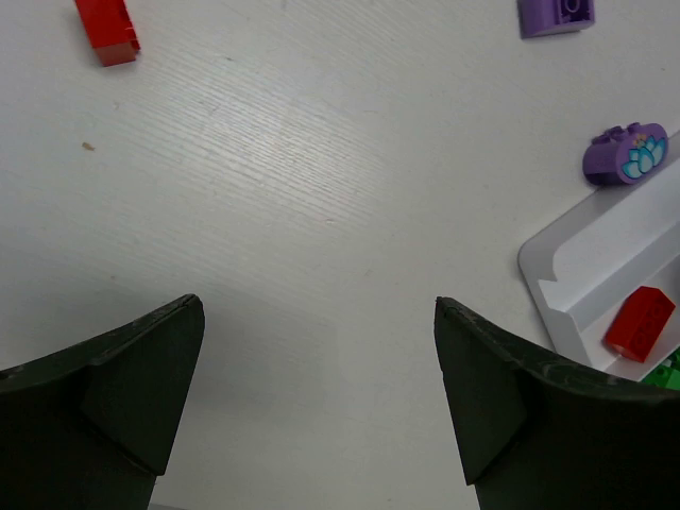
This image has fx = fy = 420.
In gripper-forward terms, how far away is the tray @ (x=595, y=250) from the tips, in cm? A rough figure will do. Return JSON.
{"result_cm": 17}
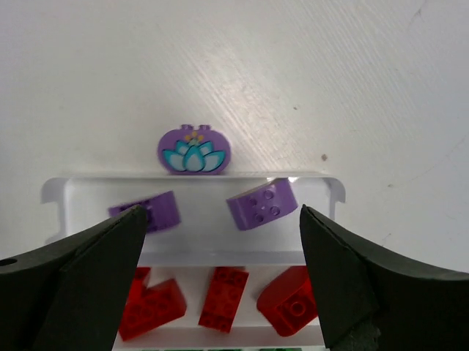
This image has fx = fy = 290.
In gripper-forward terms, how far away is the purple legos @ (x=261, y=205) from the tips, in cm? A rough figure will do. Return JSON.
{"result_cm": 6}
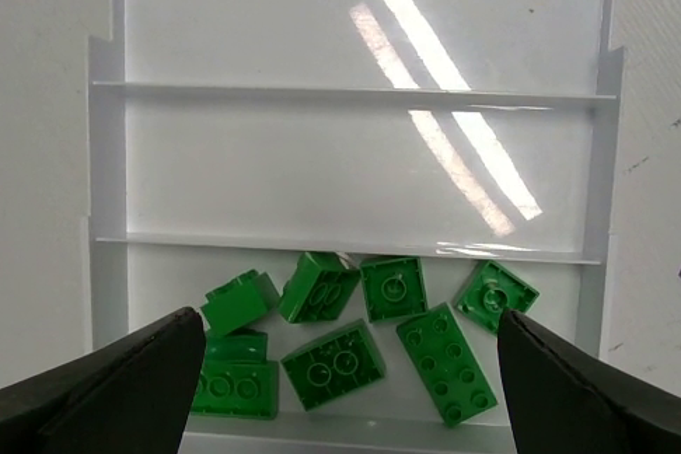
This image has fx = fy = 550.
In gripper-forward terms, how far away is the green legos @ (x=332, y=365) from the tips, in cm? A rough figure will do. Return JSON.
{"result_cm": 6}
